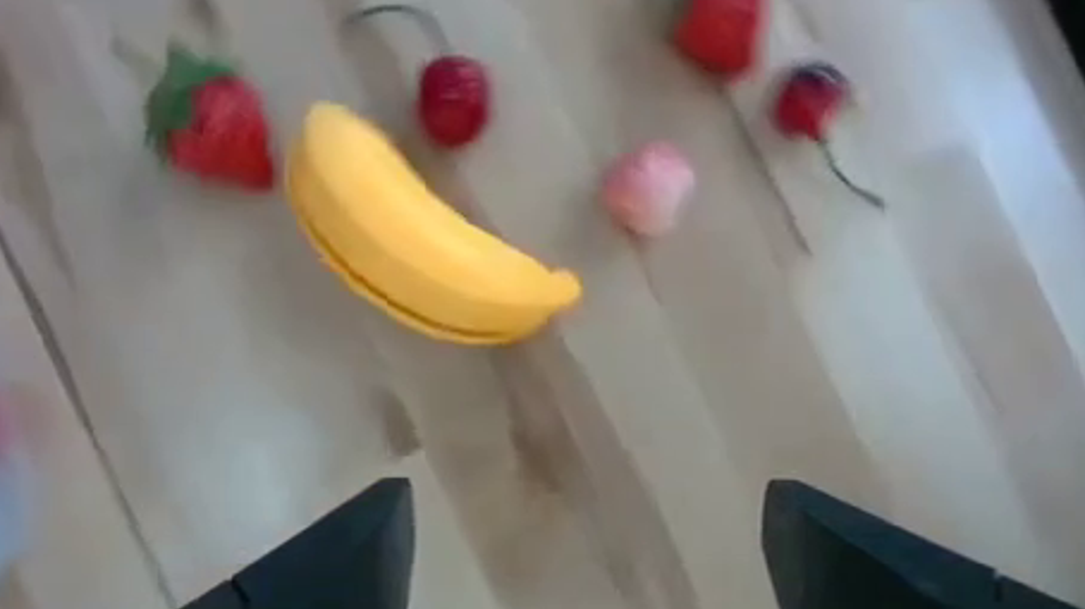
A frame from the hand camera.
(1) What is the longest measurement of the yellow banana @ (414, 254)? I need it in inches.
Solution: 3.4 in.
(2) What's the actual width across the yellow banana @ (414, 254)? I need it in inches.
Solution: 1.4 in.
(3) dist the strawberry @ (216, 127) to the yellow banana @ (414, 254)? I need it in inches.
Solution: 2.5 in.
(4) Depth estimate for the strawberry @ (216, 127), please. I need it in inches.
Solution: 8.4 in.
